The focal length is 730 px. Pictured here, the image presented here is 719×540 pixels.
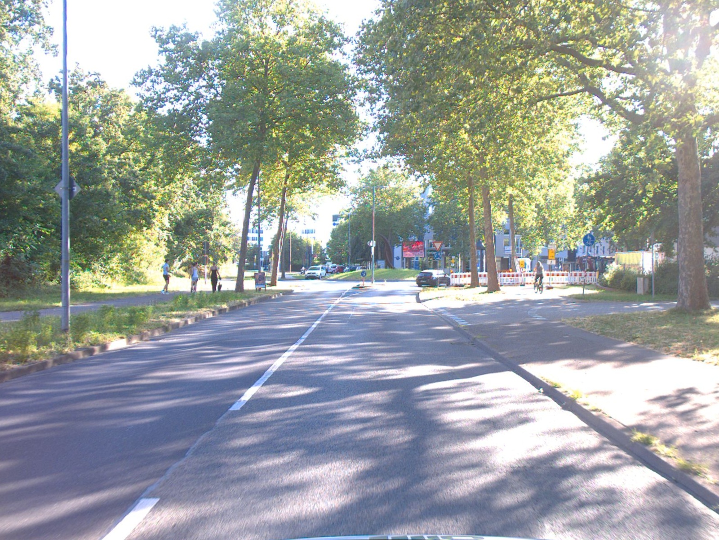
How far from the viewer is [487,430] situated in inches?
270

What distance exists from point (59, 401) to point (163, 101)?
28.8 m

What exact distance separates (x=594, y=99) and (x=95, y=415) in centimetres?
2126

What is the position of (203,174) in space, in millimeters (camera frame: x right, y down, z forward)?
(-8059, -4689, 37866)

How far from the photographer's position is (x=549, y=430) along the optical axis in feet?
22.6

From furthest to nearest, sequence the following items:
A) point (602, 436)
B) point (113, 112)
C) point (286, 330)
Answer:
point (113, 112) → point (286, 330) → point (602, 436)

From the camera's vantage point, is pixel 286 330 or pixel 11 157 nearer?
pixel 286 330

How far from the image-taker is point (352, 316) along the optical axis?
74.2ft

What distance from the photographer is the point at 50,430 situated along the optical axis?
6797 millimetres

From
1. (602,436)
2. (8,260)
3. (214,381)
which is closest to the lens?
(602,436)

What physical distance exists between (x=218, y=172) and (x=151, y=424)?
103 feet

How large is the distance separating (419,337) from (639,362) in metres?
6.11

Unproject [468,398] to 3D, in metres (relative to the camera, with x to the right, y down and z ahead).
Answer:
(1.29, 1.44, 8.56)

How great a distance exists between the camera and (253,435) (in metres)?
6.49

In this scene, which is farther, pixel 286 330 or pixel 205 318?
pixel 205 318

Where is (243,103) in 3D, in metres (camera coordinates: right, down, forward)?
(-5.64, -7.71, 35.53)

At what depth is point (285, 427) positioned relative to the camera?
681cm

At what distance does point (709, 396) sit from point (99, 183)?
4230 cm

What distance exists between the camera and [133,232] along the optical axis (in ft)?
192

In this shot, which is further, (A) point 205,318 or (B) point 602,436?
(A) point 205,318

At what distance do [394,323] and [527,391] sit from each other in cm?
1077

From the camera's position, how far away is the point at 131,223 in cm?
5309

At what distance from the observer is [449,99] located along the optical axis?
19.2m
